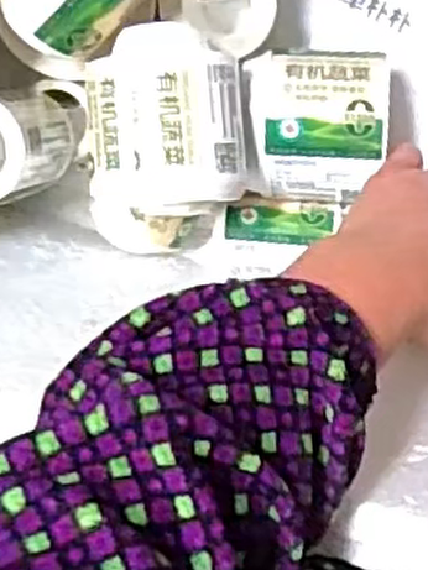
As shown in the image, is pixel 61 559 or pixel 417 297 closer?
pixel 61 559

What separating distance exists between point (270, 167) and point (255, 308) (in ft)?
0.497

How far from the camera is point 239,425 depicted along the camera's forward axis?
28.6 cm

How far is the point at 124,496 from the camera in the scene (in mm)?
264

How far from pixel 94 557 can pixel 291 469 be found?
0.220ft

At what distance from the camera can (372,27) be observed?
0.480 m

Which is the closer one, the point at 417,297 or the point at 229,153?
the point at 417,297

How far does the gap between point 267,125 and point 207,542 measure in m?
0.227

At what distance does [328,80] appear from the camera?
43.3 cm

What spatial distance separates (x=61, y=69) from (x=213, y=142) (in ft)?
0.318

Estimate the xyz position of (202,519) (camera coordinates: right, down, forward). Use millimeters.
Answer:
(-3, 62, 261)

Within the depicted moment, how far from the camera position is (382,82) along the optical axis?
428 millimetres

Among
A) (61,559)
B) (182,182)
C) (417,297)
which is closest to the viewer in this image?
(61,559)

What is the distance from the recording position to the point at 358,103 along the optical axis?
1.403 feet

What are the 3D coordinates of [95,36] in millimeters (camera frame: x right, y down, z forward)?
(-52, -110, 419)

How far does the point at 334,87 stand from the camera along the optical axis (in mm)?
431

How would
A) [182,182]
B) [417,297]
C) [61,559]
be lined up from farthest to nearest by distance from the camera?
[182,182] > [417,297] > [61,559]

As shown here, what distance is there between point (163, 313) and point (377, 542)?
11.1cm

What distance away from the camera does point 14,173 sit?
41.6 cm

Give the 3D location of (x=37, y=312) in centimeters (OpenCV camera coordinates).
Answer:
(-7.3, 1.1, 40.7)

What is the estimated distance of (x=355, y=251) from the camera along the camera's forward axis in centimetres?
35.6

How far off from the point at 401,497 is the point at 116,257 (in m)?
0.212
